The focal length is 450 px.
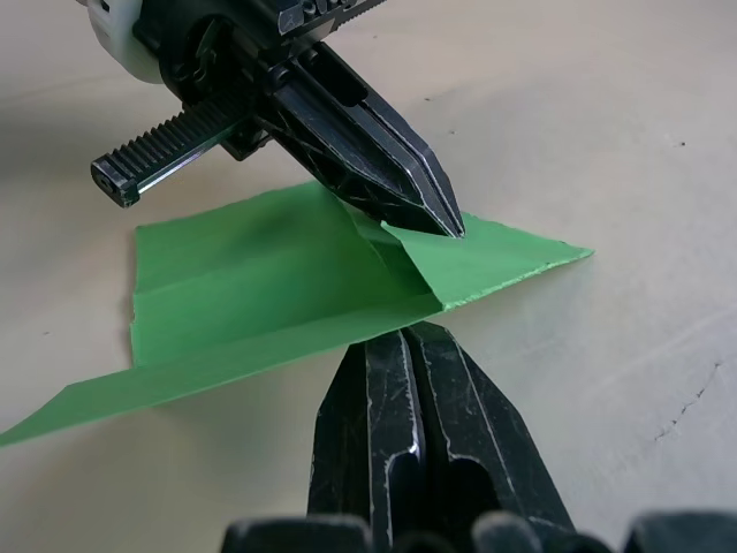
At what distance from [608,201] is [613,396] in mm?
72

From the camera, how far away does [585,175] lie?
6.43 inches

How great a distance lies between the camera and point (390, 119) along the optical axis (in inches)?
5.28

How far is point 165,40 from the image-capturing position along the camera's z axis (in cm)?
12.6

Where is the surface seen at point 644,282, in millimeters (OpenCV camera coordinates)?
(83, 3, 134)

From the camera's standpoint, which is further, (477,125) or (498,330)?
(477,125)

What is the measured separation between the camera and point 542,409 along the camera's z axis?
11.4cm

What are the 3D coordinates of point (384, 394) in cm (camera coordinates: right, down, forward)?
(0.2, 1.8, 6.6)

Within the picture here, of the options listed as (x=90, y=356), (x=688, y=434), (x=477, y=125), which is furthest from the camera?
(x=477, y=125)

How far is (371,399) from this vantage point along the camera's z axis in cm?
6.5

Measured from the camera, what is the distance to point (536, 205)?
0.514 ft

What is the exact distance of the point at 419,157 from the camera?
0.133m

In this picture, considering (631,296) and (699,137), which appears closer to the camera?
(631,296)

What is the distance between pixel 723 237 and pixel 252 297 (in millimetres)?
151

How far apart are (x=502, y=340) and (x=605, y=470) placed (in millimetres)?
39

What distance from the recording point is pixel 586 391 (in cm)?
11.6

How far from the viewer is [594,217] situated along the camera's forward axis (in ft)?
0.496

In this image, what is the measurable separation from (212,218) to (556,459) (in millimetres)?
138

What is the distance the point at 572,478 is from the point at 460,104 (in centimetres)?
15.3

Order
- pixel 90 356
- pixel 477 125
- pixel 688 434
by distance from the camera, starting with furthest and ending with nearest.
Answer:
pixel 477 125
pixel 90 356
pixel 688 434

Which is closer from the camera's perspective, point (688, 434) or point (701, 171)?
point (688, 434)

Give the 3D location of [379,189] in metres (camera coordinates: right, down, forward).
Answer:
(0.003, -0.024, 0.130)
